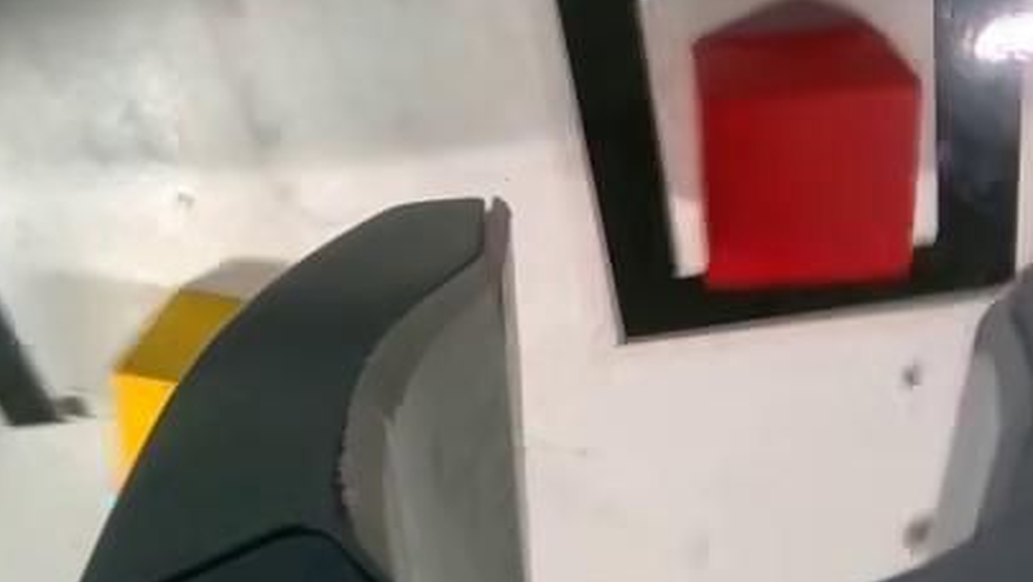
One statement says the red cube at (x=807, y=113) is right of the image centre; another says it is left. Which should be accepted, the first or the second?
the first
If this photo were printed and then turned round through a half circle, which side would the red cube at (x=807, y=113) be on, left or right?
left
